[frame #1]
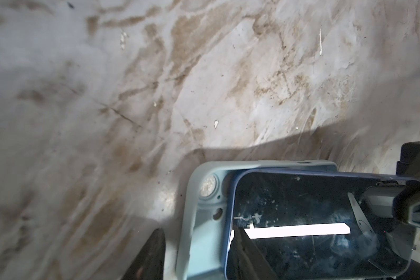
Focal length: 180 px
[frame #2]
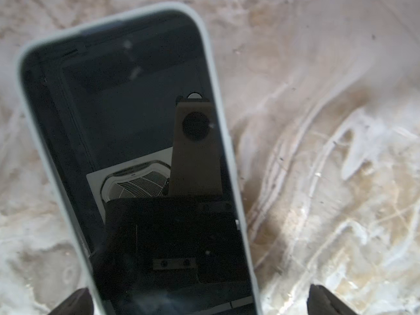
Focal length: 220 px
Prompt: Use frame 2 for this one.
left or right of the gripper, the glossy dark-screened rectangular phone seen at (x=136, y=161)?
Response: Left.

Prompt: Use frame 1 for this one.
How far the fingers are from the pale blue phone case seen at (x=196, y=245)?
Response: 1.1 centimetres.

